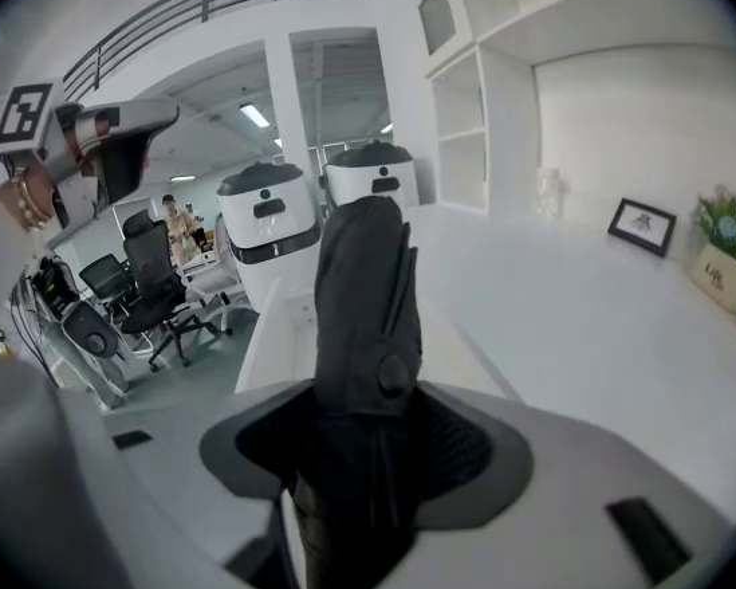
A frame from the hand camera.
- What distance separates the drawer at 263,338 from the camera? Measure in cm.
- 25.3 centimetres
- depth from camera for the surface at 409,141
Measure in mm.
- 1305 millimetres
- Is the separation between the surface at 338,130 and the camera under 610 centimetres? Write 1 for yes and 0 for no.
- 1
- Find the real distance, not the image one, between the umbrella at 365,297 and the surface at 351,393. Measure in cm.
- 4.6 centimetres
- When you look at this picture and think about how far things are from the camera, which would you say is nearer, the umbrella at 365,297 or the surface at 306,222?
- the umbrella at 365,297
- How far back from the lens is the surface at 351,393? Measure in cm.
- 8.9 centimetres
